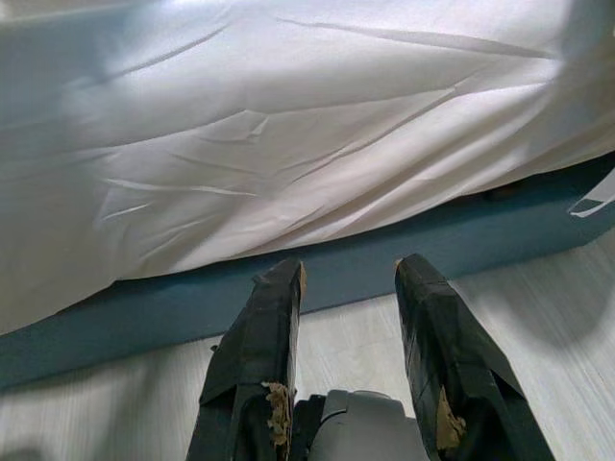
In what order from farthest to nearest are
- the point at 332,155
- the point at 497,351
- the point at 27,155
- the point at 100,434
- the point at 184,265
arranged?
the point at 100,434
the point at 184,265
the point at 332,155
the point at 27,155
the point at 497,351

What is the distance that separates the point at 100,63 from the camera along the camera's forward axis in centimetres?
18.5

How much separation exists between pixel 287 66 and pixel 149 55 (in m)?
0.068

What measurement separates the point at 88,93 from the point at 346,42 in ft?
0.434

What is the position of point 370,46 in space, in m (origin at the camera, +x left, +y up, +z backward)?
(-0.034, 0.096, -0.208)

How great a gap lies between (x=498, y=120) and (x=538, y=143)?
0.193ft

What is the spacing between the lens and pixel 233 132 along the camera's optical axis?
0.228 meters

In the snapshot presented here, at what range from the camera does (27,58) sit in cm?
17.7

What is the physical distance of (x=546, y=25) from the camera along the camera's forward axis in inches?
8.62

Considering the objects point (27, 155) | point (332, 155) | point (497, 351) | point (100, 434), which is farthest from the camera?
point (100, 434)

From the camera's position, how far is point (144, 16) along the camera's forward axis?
17.9cm

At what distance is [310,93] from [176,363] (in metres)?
0.458

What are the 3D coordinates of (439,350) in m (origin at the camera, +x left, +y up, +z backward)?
(-0.024, -0.022, -0.070)

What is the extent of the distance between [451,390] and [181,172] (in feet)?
0.692

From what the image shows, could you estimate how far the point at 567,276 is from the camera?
0.601 metres

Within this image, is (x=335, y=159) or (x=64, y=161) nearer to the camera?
(x=64, y=161)

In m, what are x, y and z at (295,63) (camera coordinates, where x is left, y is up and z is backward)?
(0.006, 0.086, -0.206)

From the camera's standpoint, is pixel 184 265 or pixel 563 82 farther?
pixel 184 265

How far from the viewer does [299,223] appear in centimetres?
30.8

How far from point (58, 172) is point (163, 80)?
84mm

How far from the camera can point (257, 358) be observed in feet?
0.220

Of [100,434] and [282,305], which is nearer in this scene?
[282,305]

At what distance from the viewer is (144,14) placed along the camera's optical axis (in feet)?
0.585
